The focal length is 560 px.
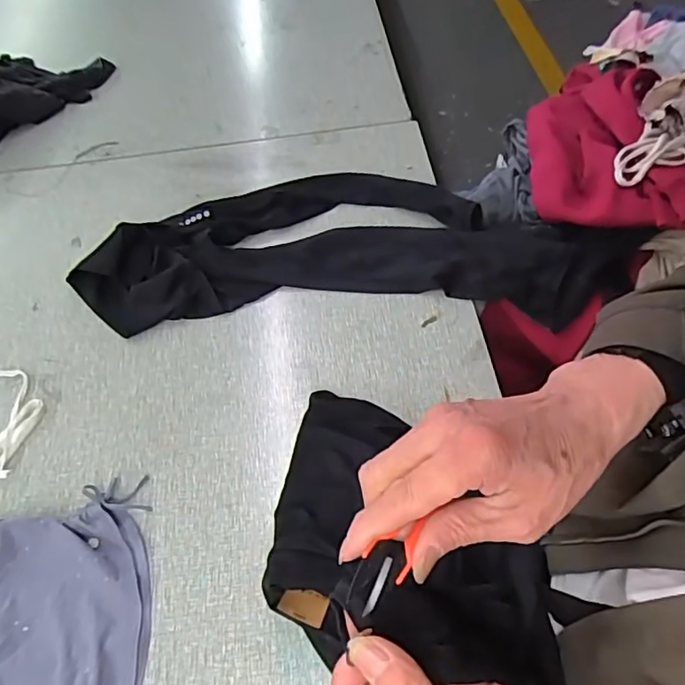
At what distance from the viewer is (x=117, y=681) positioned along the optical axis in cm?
51.5

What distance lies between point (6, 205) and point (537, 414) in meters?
0.89

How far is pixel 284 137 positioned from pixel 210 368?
0.44 metres

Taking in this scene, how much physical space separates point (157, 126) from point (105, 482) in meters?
0.64

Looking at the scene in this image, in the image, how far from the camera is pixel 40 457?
0.65 metres

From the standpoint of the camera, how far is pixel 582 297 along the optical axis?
2.287 ft

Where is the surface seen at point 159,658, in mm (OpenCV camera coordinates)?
(-172, 296, 526)

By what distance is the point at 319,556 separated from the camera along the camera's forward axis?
0.53 metres

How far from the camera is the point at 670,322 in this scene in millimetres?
327

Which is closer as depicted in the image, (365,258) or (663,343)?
(663,343)

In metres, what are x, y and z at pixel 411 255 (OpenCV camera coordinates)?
(0.093, -0.117, 0.748)

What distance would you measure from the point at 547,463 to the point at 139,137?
0.91 meters

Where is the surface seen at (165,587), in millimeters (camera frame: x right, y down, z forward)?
(-178, 245, 560)

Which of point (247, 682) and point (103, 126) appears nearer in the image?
point (247, 682)

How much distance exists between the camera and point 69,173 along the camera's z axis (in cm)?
91.7

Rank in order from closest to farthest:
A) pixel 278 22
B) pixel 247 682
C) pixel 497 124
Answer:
pixel 247 682 < pixel 278 22 < pixel 497 124

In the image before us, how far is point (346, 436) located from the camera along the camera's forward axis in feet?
2.05

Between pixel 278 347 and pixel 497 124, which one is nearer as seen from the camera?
pixel 278 347

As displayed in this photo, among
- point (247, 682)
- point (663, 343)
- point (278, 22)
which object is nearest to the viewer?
point (663, 343)

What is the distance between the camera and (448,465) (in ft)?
0.93

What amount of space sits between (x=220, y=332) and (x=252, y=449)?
173mm

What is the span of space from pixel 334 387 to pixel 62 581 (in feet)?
1.14

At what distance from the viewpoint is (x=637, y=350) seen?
32.7cm
